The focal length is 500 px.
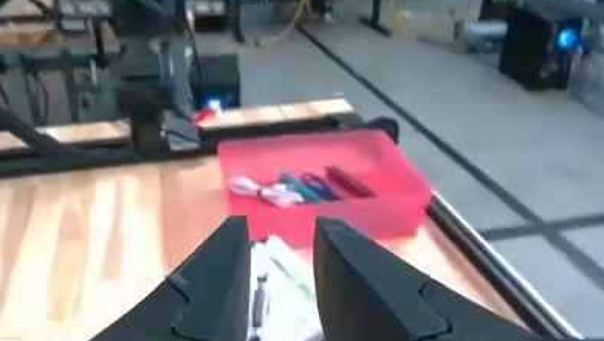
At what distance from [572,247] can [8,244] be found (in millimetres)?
2022

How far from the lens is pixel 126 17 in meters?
0.504

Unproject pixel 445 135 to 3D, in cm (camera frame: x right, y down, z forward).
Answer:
(77.5, -19.4, 288.5)

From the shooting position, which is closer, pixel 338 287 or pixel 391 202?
pixel 338 287

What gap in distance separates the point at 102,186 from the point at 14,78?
120.0cm

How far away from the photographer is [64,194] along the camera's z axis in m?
0.723

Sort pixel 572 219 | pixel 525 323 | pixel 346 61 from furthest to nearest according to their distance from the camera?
pixel 346 61
pixel 572 219
pixel 525 323

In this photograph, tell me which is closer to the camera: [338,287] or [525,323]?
[338,287]

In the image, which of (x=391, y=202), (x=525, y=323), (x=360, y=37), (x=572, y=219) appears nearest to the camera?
(x=525, y=323)

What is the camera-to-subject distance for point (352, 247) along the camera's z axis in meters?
0.090

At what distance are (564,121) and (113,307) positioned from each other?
10.161ft

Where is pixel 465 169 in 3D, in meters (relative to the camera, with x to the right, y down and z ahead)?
(0.781, -0.006, 2.563)

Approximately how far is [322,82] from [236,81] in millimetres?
1456

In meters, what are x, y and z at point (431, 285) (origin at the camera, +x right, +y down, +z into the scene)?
(0.019, 0.017, 0.077)

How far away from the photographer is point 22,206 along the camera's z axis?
68.9cm

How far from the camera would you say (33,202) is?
2.292 feet

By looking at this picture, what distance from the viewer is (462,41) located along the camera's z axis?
14.092ft

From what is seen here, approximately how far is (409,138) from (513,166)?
1.762 feet

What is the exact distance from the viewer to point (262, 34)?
15.229ft

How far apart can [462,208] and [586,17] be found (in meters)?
1.879

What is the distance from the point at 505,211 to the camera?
2254 millimetres

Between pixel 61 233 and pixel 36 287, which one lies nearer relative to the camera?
pixel 36 287

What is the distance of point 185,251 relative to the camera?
62.0cm
